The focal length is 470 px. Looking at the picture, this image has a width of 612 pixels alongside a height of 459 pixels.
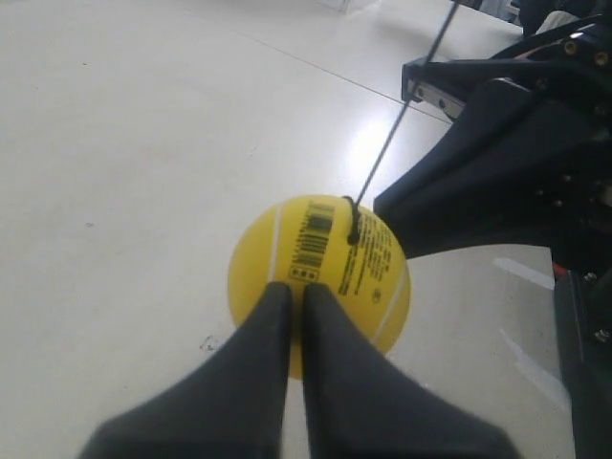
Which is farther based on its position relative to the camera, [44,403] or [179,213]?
[179,213]

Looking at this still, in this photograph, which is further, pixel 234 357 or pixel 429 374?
pixel 429 374

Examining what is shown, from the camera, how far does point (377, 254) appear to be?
0.449ft

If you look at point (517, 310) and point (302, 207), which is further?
point (517, 310)

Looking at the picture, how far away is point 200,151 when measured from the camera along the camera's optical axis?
0.440 meters

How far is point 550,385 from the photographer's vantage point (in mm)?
329

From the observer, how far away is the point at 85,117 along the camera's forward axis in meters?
0.436

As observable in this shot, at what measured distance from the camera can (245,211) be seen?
387 mm

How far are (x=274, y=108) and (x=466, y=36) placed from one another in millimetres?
792

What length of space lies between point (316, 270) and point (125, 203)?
265mm

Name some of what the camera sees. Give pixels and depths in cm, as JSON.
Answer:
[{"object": "ball", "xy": [325, 251], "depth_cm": 13.4}]

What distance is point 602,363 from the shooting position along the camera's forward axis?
1.071ft

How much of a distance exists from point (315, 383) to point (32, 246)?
280 mm

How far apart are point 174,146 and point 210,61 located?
227 millimetres

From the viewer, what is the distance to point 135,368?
0.837ft

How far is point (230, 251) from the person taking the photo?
0.345 meters

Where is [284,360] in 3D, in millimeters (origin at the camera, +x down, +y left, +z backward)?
(29, 4, -89)

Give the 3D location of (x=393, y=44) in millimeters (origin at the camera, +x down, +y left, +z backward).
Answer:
(-320, -175, -925)
